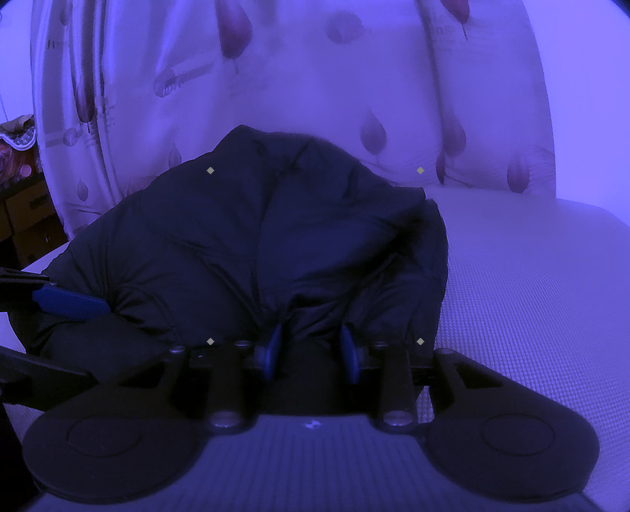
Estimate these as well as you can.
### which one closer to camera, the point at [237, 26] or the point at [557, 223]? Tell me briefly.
The point at [557, 223] is nearer the lens.

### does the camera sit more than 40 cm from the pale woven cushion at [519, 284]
no

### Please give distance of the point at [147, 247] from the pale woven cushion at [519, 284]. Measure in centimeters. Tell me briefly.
About 31.5 cm.

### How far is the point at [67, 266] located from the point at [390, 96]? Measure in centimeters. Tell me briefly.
I get 56.3 cm.

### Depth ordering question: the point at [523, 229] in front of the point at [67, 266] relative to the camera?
no

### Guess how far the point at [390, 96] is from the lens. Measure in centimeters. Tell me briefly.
Maybe 48.1 cm.

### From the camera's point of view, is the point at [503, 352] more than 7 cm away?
yes

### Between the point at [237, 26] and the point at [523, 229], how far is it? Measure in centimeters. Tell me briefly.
About 60.7 cm, straight-line.

